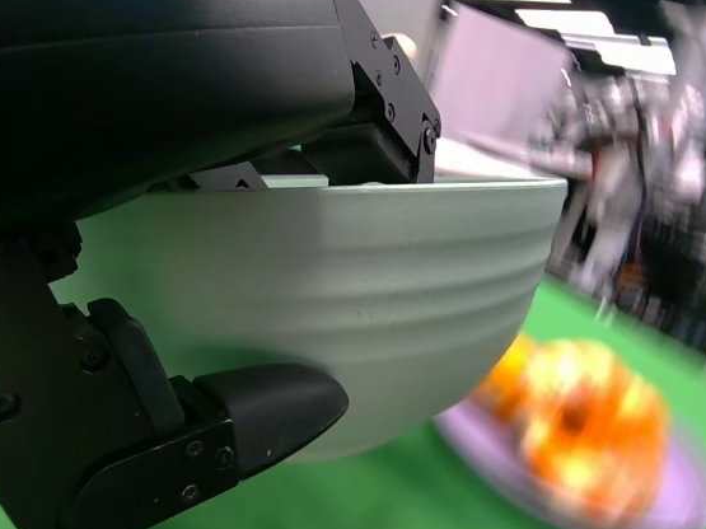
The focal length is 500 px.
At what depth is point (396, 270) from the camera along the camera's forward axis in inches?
3.84

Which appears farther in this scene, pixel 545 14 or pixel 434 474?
pixel 545 14

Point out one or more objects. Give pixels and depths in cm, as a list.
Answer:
- bowl [332, 277]: 9.4 cm

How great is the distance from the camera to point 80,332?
67 millimetres

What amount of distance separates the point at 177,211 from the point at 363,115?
0.046 metres

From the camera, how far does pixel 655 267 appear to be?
95.38 inches

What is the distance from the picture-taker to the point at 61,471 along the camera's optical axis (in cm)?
6.5

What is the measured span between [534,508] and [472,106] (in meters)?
3.648

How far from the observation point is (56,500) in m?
0.065

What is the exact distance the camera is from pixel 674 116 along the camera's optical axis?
7.551 feet

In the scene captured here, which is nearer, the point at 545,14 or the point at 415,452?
the point at 415,452

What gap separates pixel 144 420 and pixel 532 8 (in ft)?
17.186

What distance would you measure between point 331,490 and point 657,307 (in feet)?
8.576

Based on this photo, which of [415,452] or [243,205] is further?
[415,452]

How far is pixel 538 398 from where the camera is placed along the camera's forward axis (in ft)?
1.003

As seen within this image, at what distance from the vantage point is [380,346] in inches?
4.12

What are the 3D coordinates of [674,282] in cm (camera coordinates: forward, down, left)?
(236.4, 9.0, -156.6)

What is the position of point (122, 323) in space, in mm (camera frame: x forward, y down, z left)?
(70, 8, 32)
